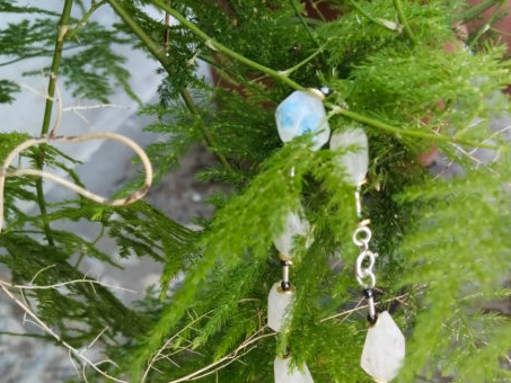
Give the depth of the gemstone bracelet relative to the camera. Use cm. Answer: About 31.5 cm.
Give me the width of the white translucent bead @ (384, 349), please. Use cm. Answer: About 1.1 cm.
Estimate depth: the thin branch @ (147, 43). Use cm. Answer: About 31.5 cm.
